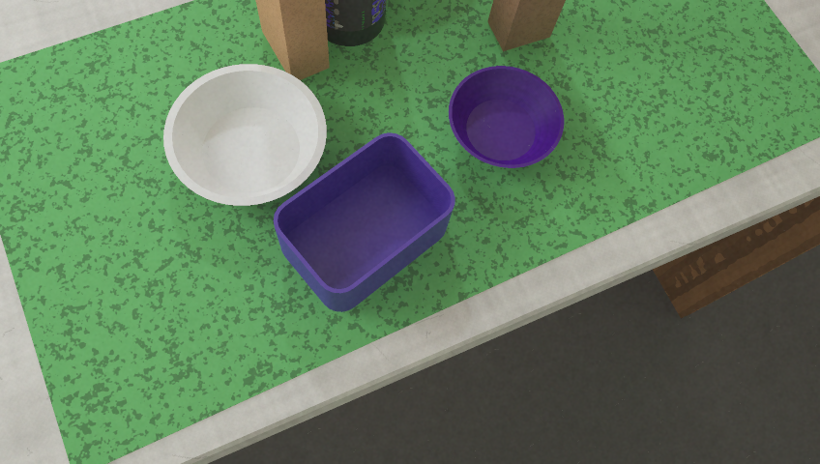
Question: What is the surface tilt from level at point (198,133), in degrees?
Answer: 58

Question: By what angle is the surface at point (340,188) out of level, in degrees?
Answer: 89

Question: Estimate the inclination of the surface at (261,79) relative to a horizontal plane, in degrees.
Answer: 61

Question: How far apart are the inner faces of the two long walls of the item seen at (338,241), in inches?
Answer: 2.1

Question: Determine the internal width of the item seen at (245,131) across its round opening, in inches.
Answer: 3.1

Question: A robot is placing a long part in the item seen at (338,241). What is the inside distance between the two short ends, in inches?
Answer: 3.2

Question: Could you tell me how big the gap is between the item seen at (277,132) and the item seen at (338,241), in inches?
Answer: 0.3

